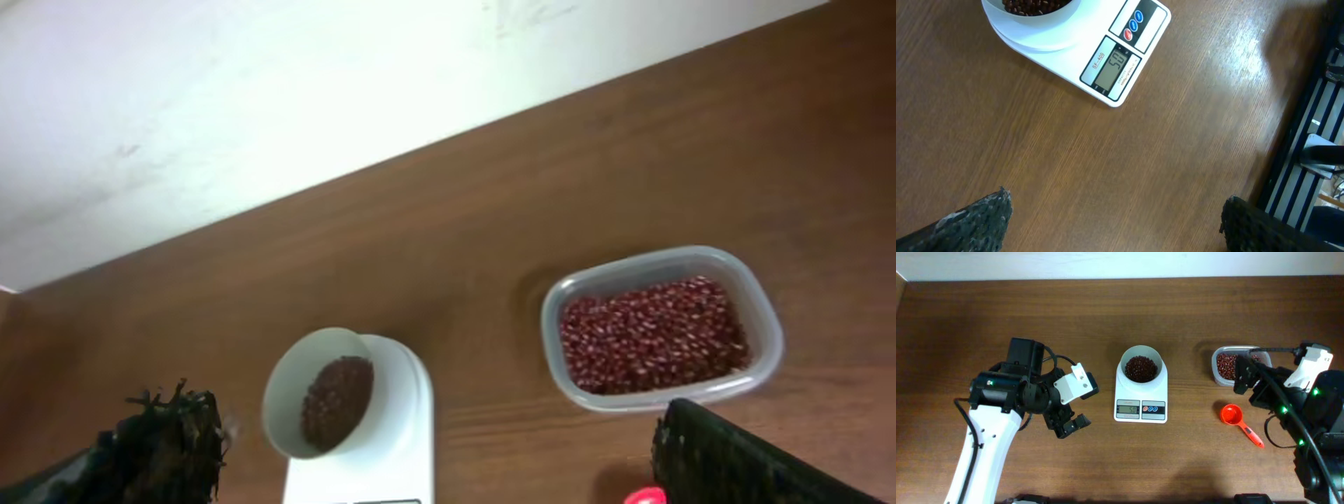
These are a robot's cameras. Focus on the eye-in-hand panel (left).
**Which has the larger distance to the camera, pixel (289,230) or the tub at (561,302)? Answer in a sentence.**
Seen from the camera, of pixel (289,230) and the tub at (561,302) the further one is pixel (289,230).

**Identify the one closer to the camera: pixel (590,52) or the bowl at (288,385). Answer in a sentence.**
Comparing pixel (590,52) and the bowl at (288,385), the smaller distance from the camera belongs to the bowl at (288,385).

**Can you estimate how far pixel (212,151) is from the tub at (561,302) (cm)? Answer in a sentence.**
Measured point to point, the tub at (561,302) and pixel (212,151) are 54.8 cm apart.

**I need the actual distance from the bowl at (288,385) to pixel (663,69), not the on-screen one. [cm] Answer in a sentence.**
The 3D distance between the bowl at (288,385) and pixel (663,69) comes to 58.2 cm.

